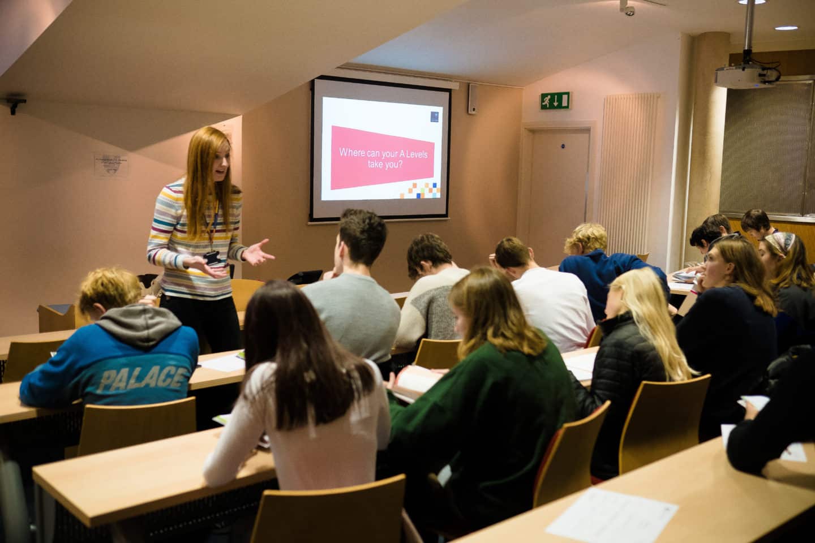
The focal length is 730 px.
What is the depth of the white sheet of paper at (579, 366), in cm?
323.8
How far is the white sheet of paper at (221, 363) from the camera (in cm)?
305.4
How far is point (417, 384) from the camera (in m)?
2.53
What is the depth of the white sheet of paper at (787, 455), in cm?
207.6
